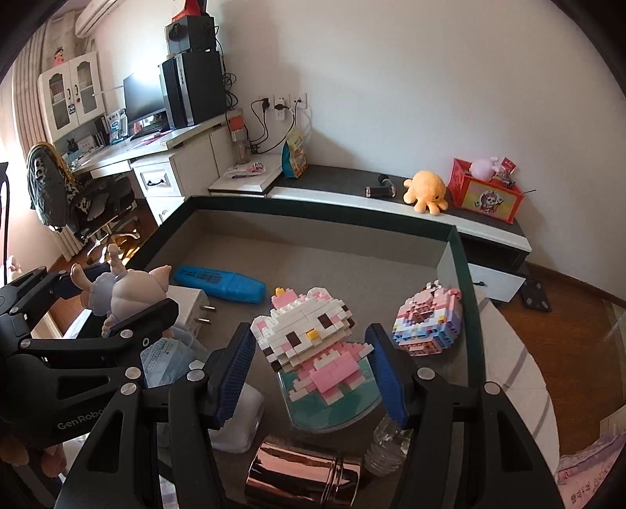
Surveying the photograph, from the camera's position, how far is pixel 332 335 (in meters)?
0.097

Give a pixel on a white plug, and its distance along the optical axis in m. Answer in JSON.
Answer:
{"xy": [191, 309], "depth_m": 0.175}

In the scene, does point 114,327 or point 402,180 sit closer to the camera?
point 114,327

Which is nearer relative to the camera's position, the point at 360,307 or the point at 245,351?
the point at 245,351

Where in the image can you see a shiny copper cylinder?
(301, 478)

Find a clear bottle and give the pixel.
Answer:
[385, 447]

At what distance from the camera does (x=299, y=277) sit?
8.89 inches

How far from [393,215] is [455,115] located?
1.038 m

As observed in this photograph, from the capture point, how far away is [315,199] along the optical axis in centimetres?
91.9

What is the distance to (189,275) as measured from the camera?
21.1 centimetres

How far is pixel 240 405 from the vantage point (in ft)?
0.382

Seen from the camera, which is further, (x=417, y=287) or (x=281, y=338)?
(x=417, y=287)

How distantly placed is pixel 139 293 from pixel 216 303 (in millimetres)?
87

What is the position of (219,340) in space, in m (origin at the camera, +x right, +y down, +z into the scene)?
(-0.072, 0.058, 0.180)

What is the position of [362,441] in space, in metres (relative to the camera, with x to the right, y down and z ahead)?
(0.035, 0.110, 0.122)

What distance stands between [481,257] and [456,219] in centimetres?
19.8

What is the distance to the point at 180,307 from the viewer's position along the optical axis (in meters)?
0.176

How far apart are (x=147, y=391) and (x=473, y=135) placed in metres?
1.282

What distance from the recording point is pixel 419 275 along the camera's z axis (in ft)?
0.719

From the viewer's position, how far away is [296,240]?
0.816 feet

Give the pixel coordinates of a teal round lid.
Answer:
(332, 407)
